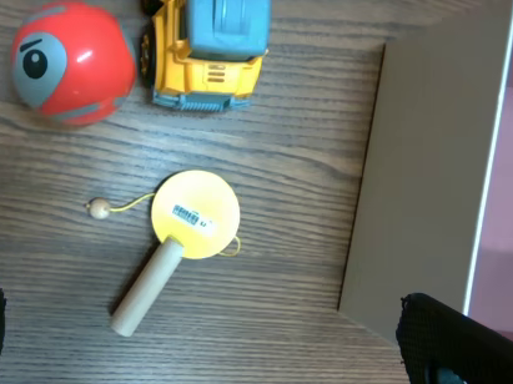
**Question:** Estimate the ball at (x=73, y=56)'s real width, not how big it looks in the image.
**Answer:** The ball at (x=73, y=56) measures 5.4 cm across.

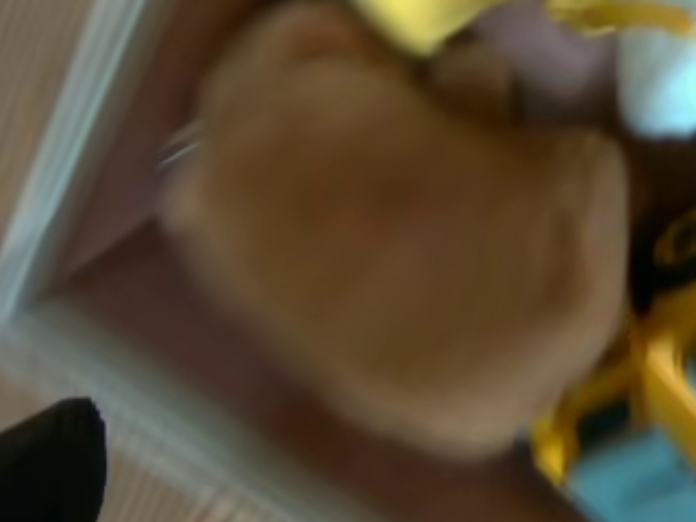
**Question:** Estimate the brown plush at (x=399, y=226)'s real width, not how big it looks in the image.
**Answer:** The brown plush at (x=399, y=226) measures 10.3 cm across.

